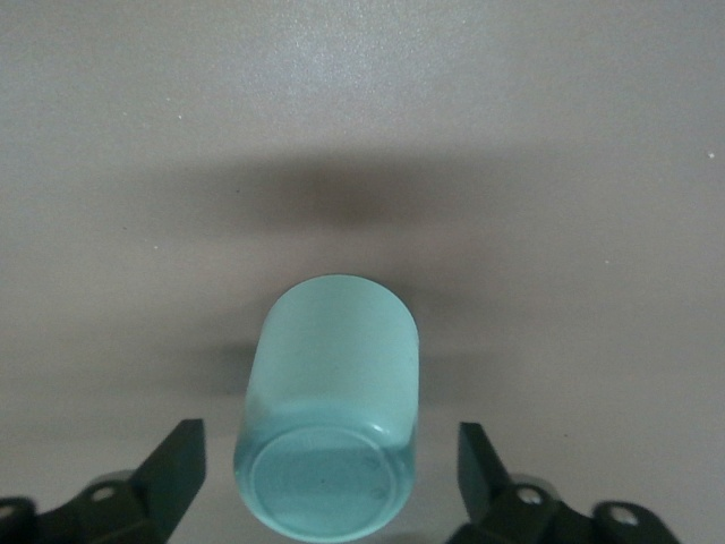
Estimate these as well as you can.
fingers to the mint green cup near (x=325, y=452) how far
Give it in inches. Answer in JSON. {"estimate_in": 1.5}
